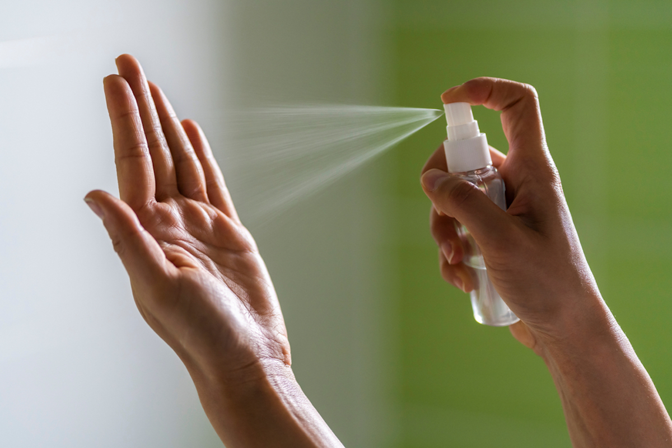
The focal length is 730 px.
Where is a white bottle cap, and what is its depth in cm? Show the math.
Position in the image: (464, 140)
Opposite edges: (456, 103), (471, 171)
Apparent size = sqrt((471 - 456)^2 + (171 - 103)^2) = 70 px
True size: about 3.7 cm
Depth = focal length * true size / apparent size = 730 * 3.7 / 70 = 38.6 cm
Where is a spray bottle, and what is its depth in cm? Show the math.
Position in the image: (491, 185)
Opposite edges: (461, 103), (491, 324)
Apparent size = sqrt((491 - 461)^2 + (324 - 103)^2) = 223 px
True size: about 12.1 cm
Depth = focal length * true size / apparent size = 730 * 12.1 / 223 = 39.6 cm
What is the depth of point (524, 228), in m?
0.381
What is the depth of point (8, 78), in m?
0.352
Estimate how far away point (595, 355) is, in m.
0.397
